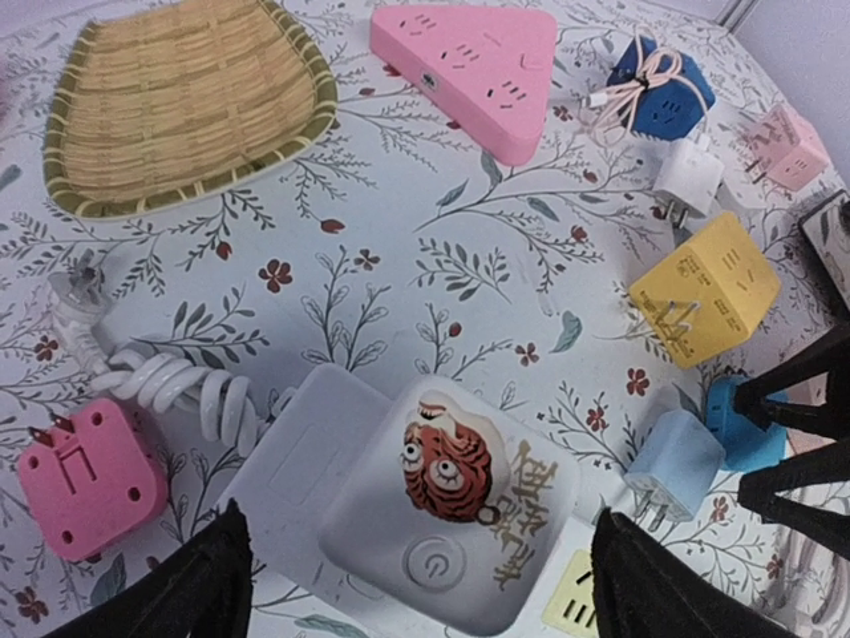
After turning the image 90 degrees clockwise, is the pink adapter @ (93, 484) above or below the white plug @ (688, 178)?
above
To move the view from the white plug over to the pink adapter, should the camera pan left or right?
left
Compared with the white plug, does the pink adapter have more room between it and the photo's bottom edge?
no
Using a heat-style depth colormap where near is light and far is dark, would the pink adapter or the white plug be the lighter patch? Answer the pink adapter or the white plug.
the pink adapter
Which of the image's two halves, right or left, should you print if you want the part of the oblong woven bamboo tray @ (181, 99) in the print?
left
